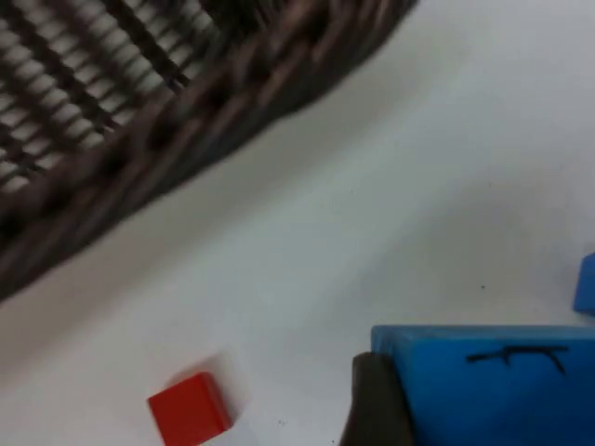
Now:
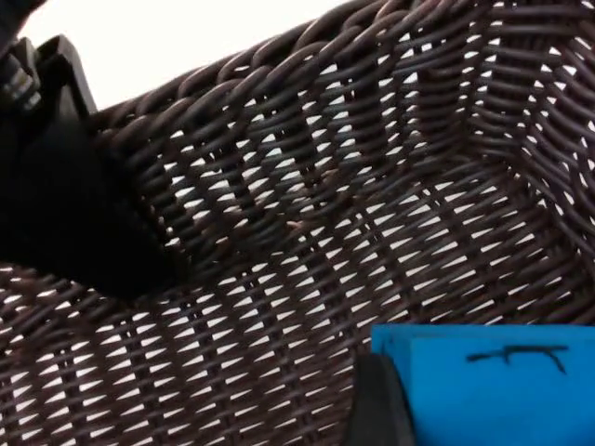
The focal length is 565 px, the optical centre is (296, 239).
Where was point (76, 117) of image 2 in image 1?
out of view
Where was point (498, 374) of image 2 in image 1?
moved
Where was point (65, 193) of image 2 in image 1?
out of view
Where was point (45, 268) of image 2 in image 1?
out of view
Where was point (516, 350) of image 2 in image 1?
on the gripper
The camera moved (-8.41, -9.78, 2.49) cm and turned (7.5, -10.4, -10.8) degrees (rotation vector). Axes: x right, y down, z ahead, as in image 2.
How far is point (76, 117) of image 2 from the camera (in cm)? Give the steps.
Match in image 1: out of view, so can't triangulate
Depth ≈ 15.0 cm
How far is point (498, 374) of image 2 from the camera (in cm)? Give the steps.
Match in image 1: it moved, so can't triangulate
Depth ≈ 9.5 cm
